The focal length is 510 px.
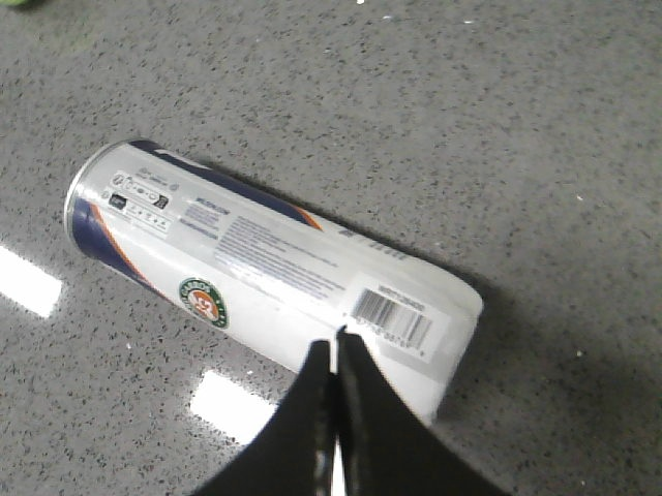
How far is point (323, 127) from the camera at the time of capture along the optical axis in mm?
325

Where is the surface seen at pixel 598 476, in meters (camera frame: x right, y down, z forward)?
(0.126, 0.112, 0.239)

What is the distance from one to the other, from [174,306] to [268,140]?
0.12 m

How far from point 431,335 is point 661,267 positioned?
5.46 inches

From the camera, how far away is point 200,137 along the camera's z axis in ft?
1.13

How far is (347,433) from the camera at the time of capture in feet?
0.30

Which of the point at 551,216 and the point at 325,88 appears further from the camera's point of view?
the point at 325,88

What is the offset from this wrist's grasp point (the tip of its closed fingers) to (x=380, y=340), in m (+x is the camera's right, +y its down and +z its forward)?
(0.018, 0.011, 0.091)

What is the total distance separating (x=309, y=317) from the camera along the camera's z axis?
21.7cm

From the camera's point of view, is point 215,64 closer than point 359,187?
No

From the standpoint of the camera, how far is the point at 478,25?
12.60 inches

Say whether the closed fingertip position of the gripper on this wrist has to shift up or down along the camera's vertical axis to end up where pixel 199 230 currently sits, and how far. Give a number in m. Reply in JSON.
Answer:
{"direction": "up", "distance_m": 0.034}

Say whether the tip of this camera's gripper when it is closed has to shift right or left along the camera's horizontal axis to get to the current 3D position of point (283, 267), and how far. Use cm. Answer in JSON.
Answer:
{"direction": "left", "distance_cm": 2.2}

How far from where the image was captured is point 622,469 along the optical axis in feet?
0.78

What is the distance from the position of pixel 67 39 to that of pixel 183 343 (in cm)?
26.0

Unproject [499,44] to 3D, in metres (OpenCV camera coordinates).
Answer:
(0.105, -0.117, 0.313)

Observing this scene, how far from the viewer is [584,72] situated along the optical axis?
0.30 metres

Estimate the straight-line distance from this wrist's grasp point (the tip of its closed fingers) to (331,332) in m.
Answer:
0.10

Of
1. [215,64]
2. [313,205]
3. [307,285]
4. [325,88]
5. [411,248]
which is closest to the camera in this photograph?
[307,285]

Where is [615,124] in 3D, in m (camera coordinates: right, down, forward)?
(0.159, -0.062, 0.284)

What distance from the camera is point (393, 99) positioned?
31.9cm

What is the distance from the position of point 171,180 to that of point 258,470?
0.695 feet

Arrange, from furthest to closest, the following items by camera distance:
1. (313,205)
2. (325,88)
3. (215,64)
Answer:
1. (215,64)
2. (325,88)
3. (313,205)

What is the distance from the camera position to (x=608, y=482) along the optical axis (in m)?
0.24

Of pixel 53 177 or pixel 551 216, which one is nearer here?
pixel 551 216

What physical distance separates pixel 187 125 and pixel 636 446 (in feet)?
1.04

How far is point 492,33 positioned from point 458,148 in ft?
0.26
